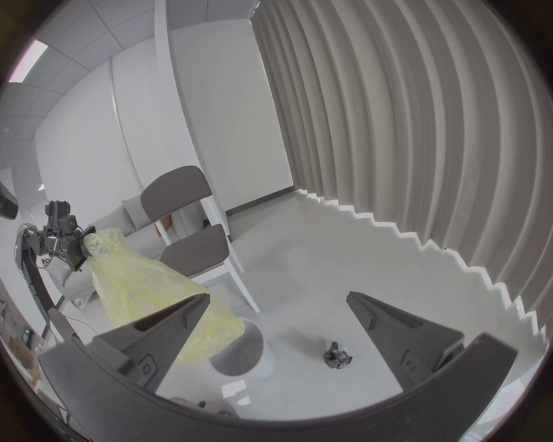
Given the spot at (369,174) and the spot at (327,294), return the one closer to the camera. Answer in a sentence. The spot at (327,294) is closer.
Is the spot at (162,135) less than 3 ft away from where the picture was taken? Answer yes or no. No
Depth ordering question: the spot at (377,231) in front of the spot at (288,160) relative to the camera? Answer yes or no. Yes
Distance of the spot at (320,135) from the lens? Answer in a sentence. The spot at (320,135) sits about 4.4 ft away.
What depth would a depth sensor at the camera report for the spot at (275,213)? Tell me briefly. Somewhere near 5.9 ft.
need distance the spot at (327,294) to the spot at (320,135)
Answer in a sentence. The distance is about 4.6 ft.
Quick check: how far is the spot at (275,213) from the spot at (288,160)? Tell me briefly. Roughly 3.0 ft in a straight line.
